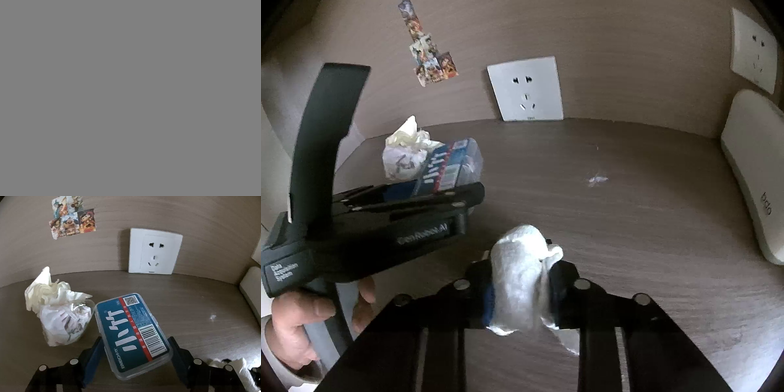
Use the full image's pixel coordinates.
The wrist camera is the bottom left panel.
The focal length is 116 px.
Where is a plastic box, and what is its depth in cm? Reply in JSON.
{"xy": [132, 334], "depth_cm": 10.1}
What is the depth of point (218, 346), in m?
0.127
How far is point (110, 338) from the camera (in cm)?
9.9
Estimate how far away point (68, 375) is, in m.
0.059
